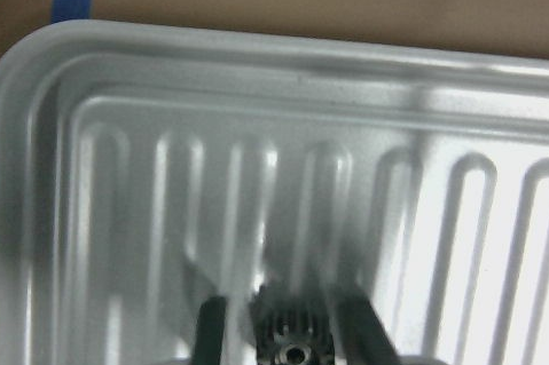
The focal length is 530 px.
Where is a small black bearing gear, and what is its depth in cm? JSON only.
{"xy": [296, 359], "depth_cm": 14.6}
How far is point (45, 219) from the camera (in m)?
0.15
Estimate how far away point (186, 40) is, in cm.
14.0
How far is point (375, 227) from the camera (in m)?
0.15
